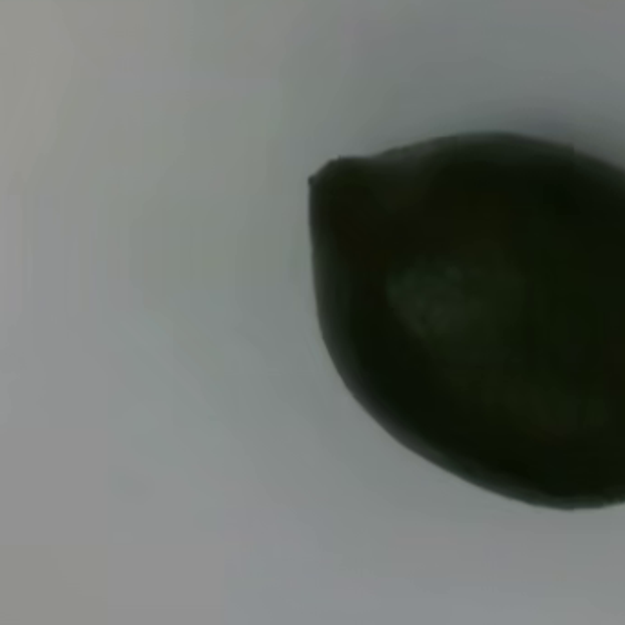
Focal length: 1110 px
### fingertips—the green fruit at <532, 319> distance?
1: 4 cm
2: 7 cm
2

